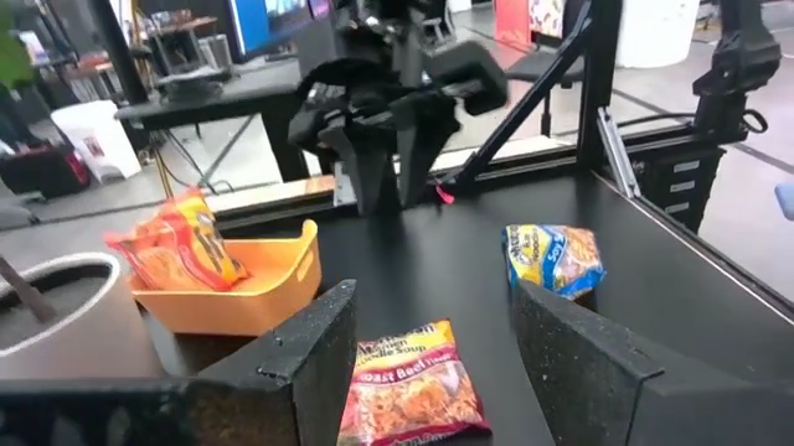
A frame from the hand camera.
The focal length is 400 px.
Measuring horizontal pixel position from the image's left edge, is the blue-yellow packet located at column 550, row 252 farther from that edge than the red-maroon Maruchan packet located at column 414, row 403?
Yes
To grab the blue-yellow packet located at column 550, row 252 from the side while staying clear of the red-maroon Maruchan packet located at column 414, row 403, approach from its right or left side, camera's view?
Right
